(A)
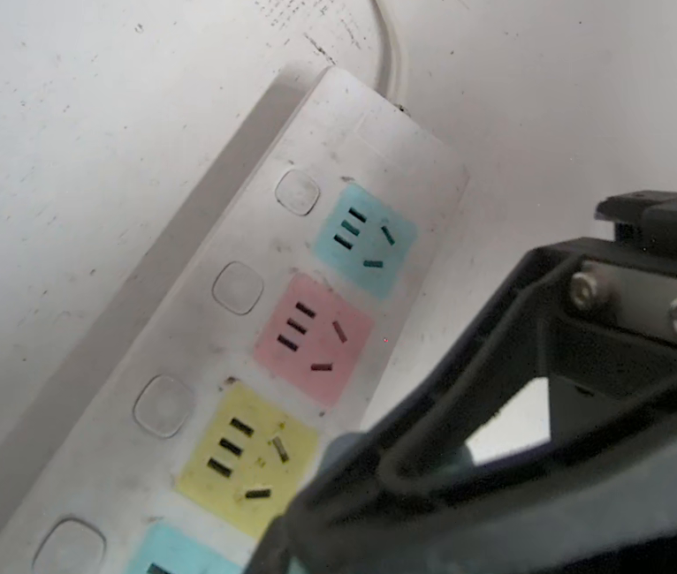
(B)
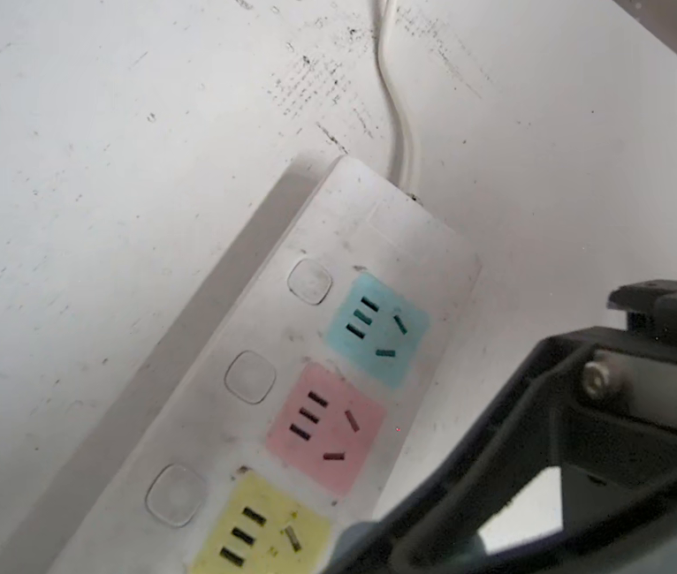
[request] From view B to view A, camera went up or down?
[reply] down
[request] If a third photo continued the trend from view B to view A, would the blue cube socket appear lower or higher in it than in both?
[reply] higher
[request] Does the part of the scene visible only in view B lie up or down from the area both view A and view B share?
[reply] up
